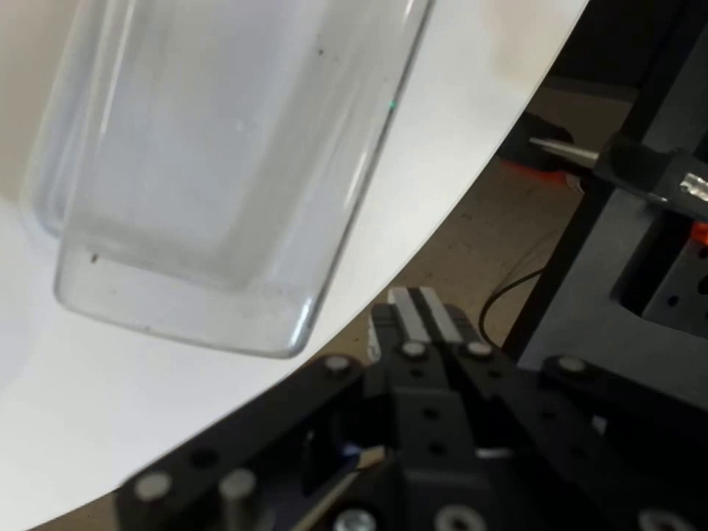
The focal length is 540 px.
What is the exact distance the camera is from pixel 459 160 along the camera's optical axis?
0.811ft

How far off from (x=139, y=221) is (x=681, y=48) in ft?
0.784

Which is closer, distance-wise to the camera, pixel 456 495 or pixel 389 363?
pixel 456 495

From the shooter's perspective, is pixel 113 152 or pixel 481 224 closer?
pixel 113 152

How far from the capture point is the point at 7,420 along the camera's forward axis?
9.28 inches

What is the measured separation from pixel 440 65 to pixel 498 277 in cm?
102.0

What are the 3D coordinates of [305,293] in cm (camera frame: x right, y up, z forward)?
(-2.3, -1.3, 25.1)

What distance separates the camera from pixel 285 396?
0.109 metres

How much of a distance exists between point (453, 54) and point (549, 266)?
0.110 m

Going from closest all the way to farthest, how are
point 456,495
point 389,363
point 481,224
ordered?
point 456,495 < point 389,363 < point 481,224

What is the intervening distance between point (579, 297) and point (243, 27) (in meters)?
0.191

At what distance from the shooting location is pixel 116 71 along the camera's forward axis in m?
0.196

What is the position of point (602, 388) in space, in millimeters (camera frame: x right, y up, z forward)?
(52, -26, 118)

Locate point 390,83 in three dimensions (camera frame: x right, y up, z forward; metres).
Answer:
(0.015, 0.076, 0.227)

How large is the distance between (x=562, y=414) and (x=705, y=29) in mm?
210

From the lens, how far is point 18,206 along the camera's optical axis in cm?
20.4

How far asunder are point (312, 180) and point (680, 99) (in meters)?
0.159

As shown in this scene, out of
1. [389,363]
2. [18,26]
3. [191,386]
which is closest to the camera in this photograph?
[389,363]

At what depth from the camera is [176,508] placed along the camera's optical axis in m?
0.080

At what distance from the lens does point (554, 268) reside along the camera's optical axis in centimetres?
26.5

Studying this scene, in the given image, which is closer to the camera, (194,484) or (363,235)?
(194,484)

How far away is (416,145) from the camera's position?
0.239 metres

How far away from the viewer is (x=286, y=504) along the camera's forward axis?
101mm
